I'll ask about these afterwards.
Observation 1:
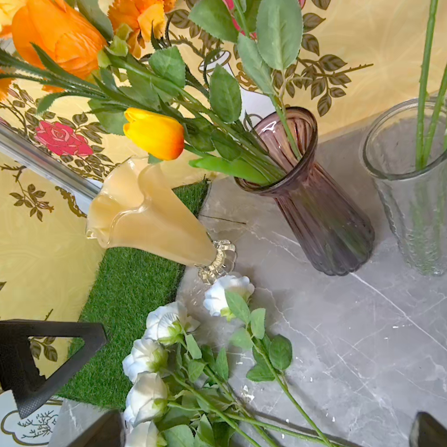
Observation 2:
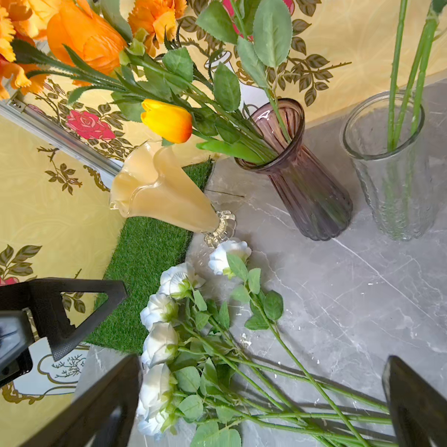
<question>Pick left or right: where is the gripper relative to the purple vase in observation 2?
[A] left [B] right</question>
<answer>A</answer>
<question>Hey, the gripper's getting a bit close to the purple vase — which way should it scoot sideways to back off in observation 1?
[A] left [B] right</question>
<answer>A</answer>
